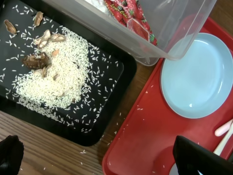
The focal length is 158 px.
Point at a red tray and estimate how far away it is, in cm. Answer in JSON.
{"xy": [146, 127], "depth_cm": 35.3}
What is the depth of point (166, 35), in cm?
32.4
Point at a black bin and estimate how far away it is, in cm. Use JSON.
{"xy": [103, 116], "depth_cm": 31.9}
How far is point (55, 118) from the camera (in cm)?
31.0
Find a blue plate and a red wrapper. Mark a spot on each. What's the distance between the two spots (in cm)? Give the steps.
Blue plate: pixel (197, 75), depth ≈ 36.1 cm
Red wrapper: pixel (129, 17), depth ≈ 28.4 cm
Gap across the image ≈ 19.8 cm
Depth gap = 36.1 − 28.4 = 7.7 cm
Distance = √(gap across the image² + depth gap²) = √(19.8² + 7.7²) = 21.2 cm
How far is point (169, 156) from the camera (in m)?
0.375
